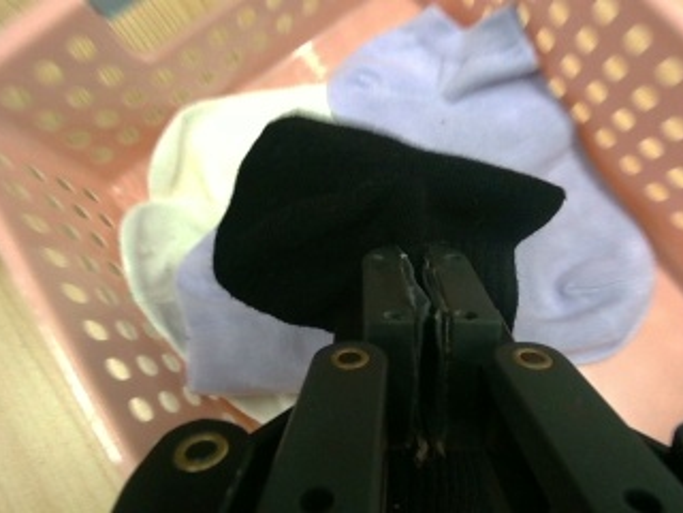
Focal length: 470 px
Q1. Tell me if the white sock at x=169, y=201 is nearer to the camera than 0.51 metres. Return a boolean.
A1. True

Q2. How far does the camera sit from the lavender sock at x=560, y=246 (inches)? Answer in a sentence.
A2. Seen from the camera, the lavender sock at x=560, y=246 lies at a depth of 7.7 inches.

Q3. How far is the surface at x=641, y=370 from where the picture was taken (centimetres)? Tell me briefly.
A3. The surface at x=641, y=370 is at a depth of 18.6 centimetres.

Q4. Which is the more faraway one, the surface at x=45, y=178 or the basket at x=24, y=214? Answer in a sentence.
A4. Looking at the surface at x=45, y=178 and the basket at x=24, y=214, the one further back is the surface at x=45, y=178.

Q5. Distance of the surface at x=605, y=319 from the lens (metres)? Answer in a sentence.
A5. In this image, the depth of the surface at x=605, y=319 is roughly 0.184 metres.

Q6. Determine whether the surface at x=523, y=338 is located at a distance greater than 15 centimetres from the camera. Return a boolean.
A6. True

